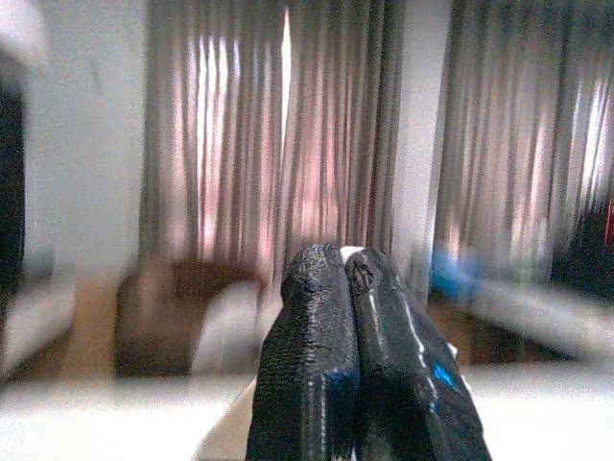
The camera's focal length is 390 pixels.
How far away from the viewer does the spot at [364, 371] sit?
2.4 inches.
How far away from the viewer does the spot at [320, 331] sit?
2.5 inches.
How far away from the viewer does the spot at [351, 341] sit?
2.5 inches.
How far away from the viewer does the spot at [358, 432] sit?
2.4 inches.
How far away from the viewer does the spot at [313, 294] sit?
2.8 inches.
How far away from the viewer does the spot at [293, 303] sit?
2.8 inches.
